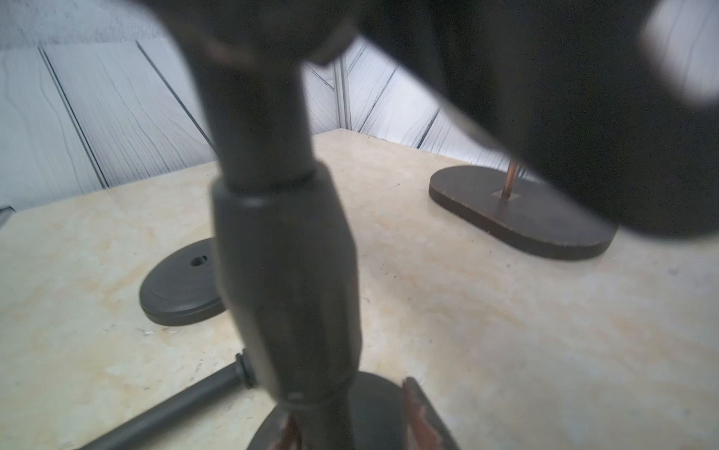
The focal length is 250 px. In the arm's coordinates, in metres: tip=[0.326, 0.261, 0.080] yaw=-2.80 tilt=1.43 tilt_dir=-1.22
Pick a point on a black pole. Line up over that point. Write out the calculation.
Black pole: pixel (236, 375)
Where the gripper would land: below the picture
Gap right in the picture ≈ -0.081 m
Gap up in the picture ≈ 0.037 m
Picture right, in the arm's axes = (cos(yaw), sin(yaw)) = (cos(-2.80), sin(-2.80)) = (-0.942, -0.335)
Picture up, in the arm's axes = (-sin(yaw), cos(yaw)) = (0.335, -0.942)
Move = gap right · picture right + gap up · picture up = -0.081 · (-0.942, -0.335) + 0.037 · (0.335, -0.942) = (0.089, -0.008) m
Target = tip + move = (0.326, 0.261) + (0.089, -0.008) = (0.415, 0.253) m
Length of the move = √(0.089² + (-0.008)²) = 0.089 m
Lined up before moving (within 0.02 m)? 0.089 ≥ 0.02, so no
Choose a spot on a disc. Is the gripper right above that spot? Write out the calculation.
Disc: pixel (178, 291)
Where the gripper would land: below the picture
Gap right in the picture ≈ -0.164 m
Gap up in the picture ≈ 0.110 m
Picture right, in the arm's axes = (cos(yaw), sin(yaw)) = (cos(-2.80), sin(-2.80)) = (-0.942, -0.335)
Picture up, in the arm's axes = (-sin(yaw), cos(yaw)) = (0.335, -0.942)
Move = gap right · picture right + gap up · picture up = -0.164 · (-0.942, -0.335) + 0.110 · (0.335, -0.942) = (0.191, -0.049) m
Target = tip + move = (0.326, 0.261) + (0.191, -0.049) = (0.517, 0.212) m
Length of the move = √(0.191² + (-0.049)²) = 0.197 m
Lined up (within 0.02 m)? 0.197 ≥ 0.02, so no
